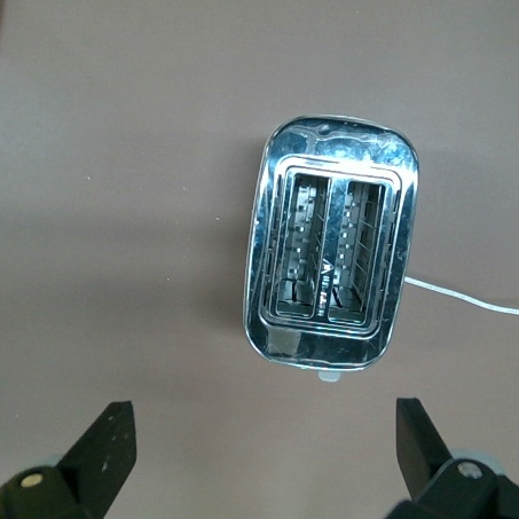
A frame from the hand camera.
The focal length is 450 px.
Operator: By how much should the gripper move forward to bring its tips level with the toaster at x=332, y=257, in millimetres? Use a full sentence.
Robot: In the pointing direction, the distance still to close between the jaws and the toaster at x=332, y=257 is 272 millimetres.
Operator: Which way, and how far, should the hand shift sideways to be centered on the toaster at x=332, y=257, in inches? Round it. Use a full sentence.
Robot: The arm's lateral step to align the jaws with the toaster at x=332, y=257 is 2 inches to the right.
